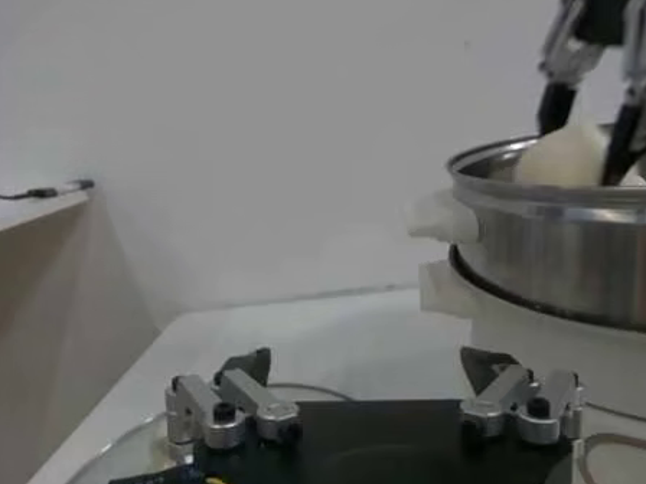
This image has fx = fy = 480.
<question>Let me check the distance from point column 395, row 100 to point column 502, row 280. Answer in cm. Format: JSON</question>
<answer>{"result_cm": 40.2}</answer>
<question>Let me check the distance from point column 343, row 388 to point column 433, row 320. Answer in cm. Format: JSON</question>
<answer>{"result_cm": 16.8}</answer>
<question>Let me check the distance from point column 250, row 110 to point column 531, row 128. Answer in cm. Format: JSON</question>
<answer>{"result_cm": 37.7}</answer>
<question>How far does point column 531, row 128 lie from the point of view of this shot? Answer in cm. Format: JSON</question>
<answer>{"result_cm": 61.7}</answer>
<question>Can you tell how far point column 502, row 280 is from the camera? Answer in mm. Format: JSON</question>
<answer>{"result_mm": 281}</answer>
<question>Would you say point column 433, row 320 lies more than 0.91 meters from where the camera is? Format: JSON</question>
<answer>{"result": false}</answer>
